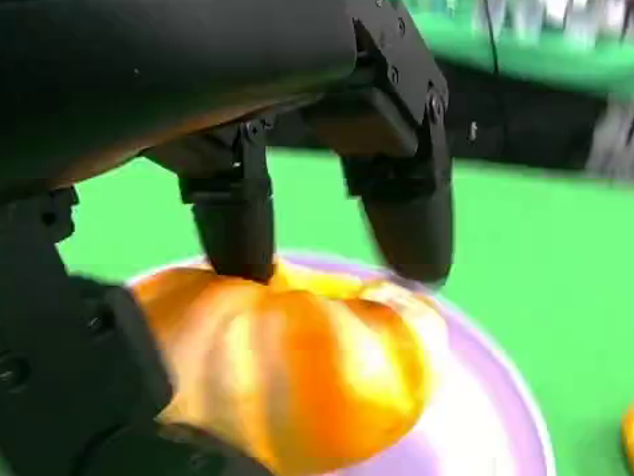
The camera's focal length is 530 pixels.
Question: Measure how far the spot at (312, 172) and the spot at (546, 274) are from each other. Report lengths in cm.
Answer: roughly 20.9 cm

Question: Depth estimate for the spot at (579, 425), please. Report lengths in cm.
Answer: roughly 22.9 cm

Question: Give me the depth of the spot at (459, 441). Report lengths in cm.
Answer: roughly 21.0 cm

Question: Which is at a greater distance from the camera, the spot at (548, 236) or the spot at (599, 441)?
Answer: the spot at (548, 236)

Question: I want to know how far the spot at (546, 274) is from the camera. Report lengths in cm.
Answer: roughly 34.0 cm

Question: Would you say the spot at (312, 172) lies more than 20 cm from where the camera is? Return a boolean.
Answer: true

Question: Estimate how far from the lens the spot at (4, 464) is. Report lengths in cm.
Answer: roughly 7.4 cm

